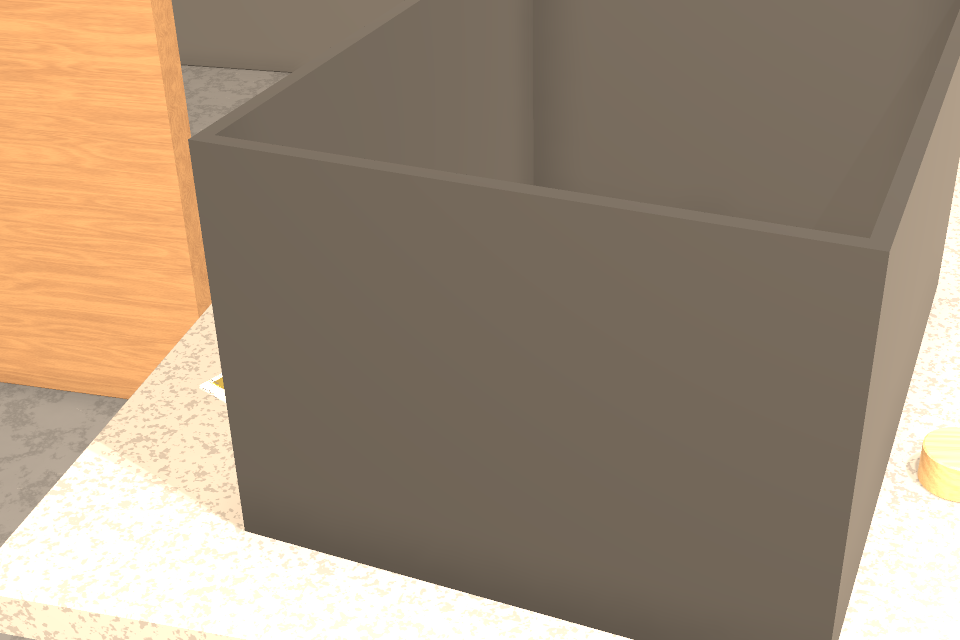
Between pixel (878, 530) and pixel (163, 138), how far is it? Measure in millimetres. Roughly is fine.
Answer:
1294 mm.
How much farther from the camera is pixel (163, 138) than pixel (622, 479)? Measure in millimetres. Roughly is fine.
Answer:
1185 mm.
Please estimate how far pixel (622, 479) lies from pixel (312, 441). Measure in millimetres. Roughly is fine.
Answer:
158 mm.
